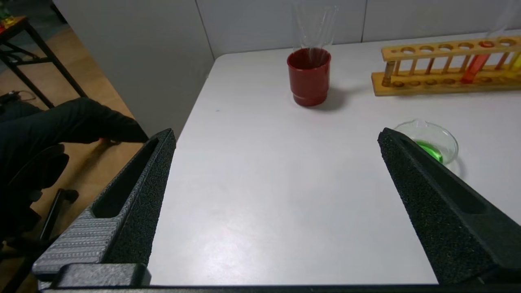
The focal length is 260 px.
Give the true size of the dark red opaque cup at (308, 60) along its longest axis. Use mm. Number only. 112
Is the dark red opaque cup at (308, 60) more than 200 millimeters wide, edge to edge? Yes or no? no
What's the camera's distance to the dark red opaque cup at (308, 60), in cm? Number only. 52.4
